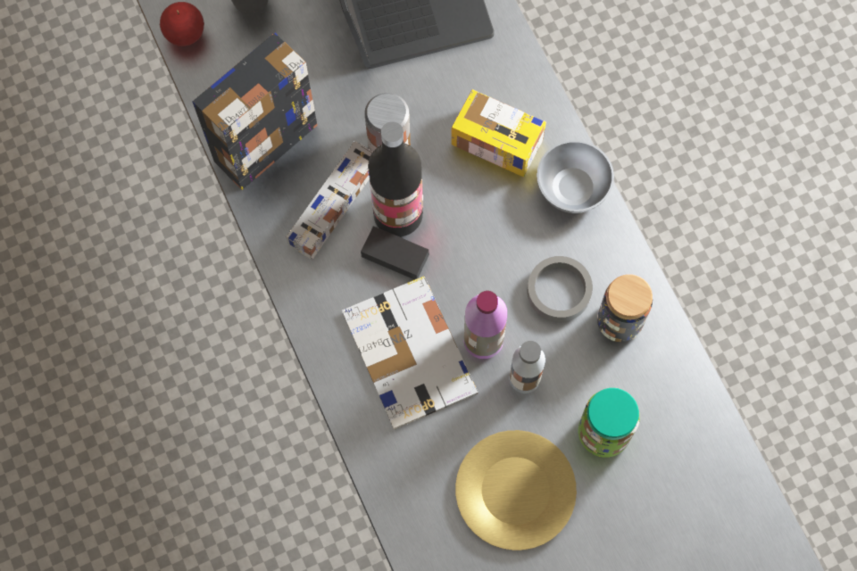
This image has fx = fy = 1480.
Say whether the spot at 666,267 sits closer to the lens than the box @ 257,111 does.
No.
Can you estimate how far the plate @ 516,490 is from the jar @ 609,422?
0.18 m.
Next, the distance between the box @ 257,111 and the spot at 666,267.
1.29 m.
If I'm looking through this camera, how far away is the plate @ 516,490?
2.12 m.
How far does the jar @ 609,422 lie from the point of view of this shot?
2.03 m.
How much distance separates the camera from the spot at 251,150?
2.19 m.
the depth at the spot at 563,472?
2.12 m.
Need depth of the spot at 274,96 from the camera.
2.12 m.
